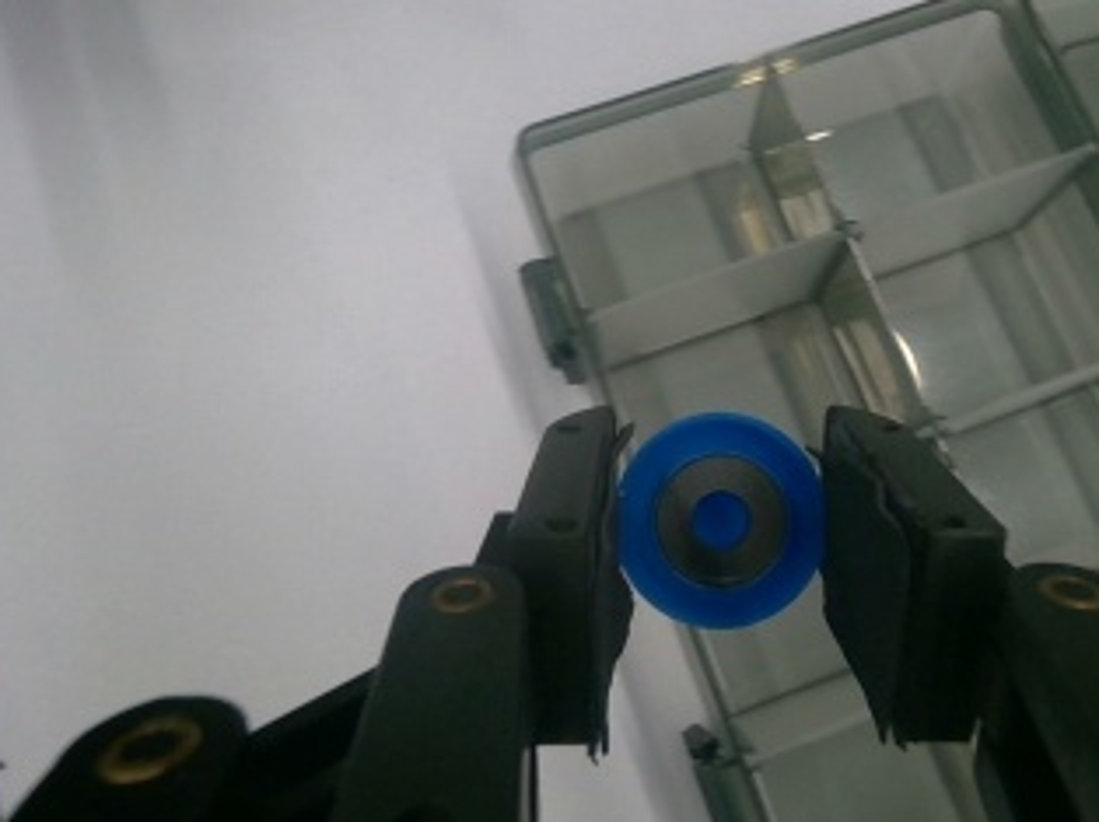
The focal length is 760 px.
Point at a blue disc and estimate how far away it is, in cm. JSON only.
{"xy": [719, 487], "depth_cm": 9.4}
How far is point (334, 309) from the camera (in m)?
0.209
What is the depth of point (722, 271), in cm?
16.7
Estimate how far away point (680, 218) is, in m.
0.215
